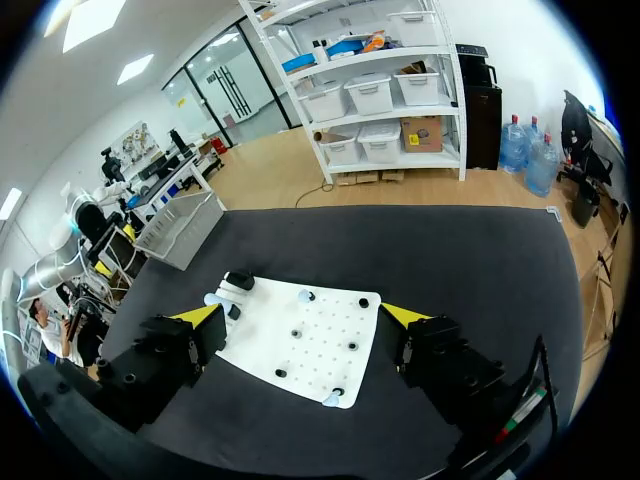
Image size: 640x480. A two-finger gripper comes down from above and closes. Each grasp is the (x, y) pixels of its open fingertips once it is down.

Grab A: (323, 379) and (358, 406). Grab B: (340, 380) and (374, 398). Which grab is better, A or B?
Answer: A

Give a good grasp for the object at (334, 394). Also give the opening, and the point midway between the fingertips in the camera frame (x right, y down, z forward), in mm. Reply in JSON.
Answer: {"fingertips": [[323, 390], [350, 404]], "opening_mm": 38, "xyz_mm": [33, 189, 188]}

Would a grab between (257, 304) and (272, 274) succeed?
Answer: No

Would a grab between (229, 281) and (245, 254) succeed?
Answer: No

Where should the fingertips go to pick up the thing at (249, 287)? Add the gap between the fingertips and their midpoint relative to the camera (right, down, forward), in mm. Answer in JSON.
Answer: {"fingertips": [[234, 299], [252, 268]], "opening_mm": 67, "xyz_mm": [-114, 90, 359]}

